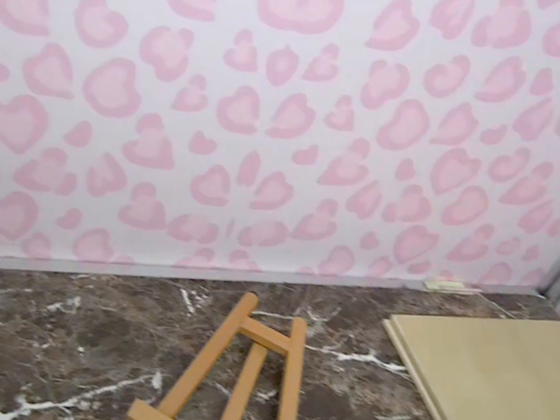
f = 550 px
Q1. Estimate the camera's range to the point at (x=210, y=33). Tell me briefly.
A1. 60.6 centimeters, roughly.

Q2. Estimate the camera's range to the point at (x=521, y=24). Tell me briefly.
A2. 72.2 centimeters, roughly.

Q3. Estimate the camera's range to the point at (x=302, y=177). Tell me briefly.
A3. 76.9 centimeters, roughly.

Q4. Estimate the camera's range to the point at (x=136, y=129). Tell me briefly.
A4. 64.6 centimeters, roughly.

